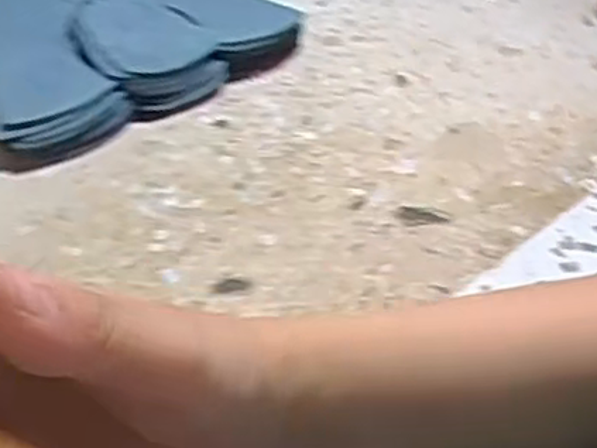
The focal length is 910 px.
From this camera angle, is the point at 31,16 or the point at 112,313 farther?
the point at 31,16

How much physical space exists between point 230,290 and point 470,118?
0.204m

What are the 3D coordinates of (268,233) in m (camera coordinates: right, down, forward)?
(-0.015, 0.005, 0.490)

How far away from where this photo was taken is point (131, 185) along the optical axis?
20.35 inches

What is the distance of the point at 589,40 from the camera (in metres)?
0.638

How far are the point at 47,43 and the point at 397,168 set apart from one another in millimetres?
232

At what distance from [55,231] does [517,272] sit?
0.242m

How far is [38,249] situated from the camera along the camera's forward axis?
47.6 centimetres

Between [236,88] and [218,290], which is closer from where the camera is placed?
[218,290]

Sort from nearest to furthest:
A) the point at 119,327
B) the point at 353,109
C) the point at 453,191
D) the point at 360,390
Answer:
the point at 119,327, the point at 360,390, the point at 453,191, the point at 353,109

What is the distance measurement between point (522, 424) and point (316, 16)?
0.400 meters

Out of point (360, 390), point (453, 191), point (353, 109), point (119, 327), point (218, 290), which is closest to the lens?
point (119, 327)

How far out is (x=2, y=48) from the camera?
1.847ft

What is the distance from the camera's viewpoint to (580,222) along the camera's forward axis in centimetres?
49.8

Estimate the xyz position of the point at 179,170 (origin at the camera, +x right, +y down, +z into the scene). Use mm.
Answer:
(-66, -31, 526)

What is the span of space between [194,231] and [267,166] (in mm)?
66

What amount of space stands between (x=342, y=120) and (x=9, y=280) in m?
0.418

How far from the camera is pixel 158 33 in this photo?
59.4 cm

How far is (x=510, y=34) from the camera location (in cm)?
63.6

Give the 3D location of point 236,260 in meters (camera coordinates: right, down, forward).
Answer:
(-0.031, 0.019, 0.476)

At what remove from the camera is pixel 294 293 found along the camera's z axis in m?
0.457

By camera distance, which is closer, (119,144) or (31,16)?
(119,144)

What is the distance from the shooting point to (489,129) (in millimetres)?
559
